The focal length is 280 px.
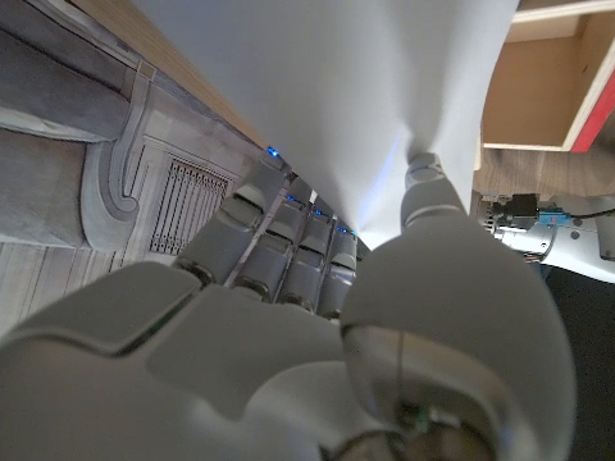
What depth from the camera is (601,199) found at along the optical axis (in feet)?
0.928

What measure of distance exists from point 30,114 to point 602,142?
0.758 m

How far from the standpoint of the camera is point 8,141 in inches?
18.22

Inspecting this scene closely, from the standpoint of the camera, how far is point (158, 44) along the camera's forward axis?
1.651ft

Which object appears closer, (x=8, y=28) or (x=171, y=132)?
(x=8, y=28)

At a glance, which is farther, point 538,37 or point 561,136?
point 538,37

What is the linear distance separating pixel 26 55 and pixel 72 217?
22.0cm

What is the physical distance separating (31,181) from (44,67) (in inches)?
6.19

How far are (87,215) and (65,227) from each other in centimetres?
3.3

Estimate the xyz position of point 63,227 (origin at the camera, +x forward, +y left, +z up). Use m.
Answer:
(0.527, 0.397, 0.003)

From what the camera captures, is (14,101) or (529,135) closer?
(529,135)

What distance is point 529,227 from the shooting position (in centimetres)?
29.4

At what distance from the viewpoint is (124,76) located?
1.827 ft

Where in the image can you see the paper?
[352,104]

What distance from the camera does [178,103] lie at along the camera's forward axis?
2.052 ft

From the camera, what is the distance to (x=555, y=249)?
29.6 centimetres

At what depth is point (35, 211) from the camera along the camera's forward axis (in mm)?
499

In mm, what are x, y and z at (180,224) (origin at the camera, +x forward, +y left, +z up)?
(667, 273, 10)
